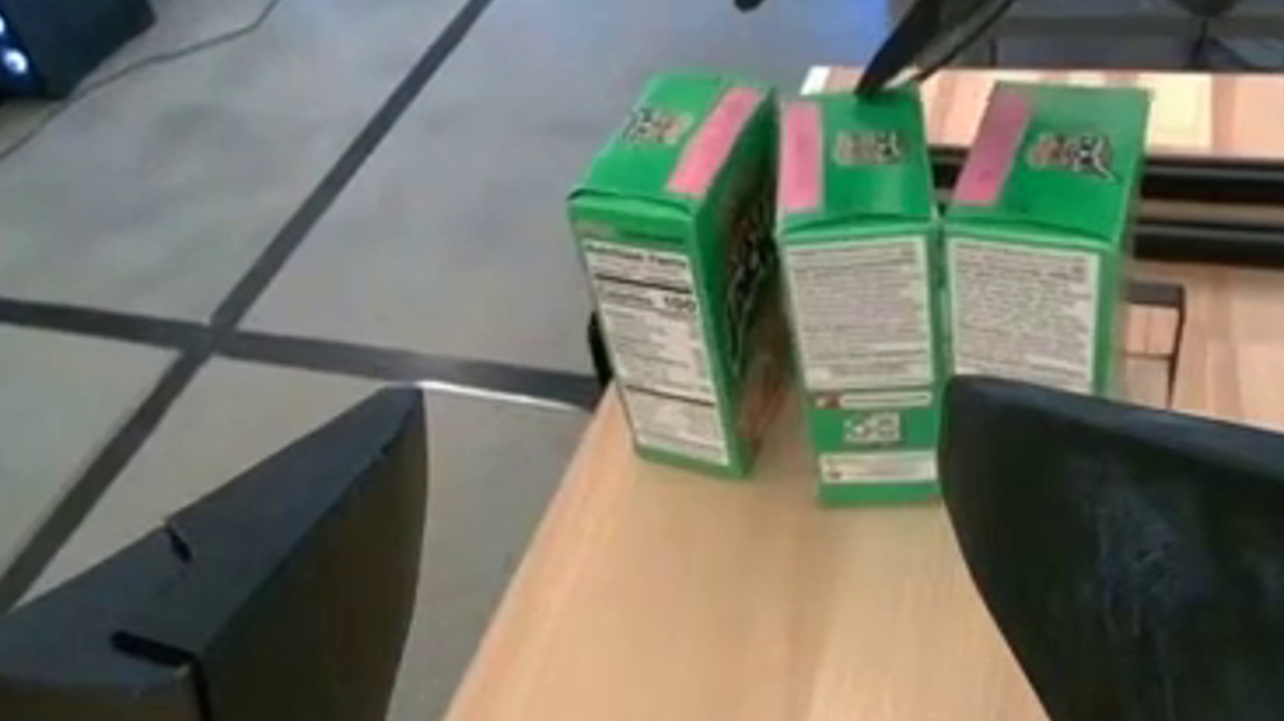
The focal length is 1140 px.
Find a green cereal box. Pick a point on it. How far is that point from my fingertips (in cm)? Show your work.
Where the fingertips would meet: at (678, 436), depth ≈ 11.0 cm
Green cereal box: at (676, 190), depth ≈ 33.3 cm
Forward = object depth - fingertip depth = 33.3 - 11.0 = 22.3 cm
Right of the fingertips ≈ 2.0 cm
Down from the fingertips ≈ -3.3 cm
Distance = sqrt(forward^2 + right^2 + down^2) = sqrt(22.3^2 + 2.0^2 + (-3.3)^2) = 22.6 cm
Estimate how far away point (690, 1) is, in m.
2.80
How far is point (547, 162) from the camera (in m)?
2.37
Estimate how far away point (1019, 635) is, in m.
0.09
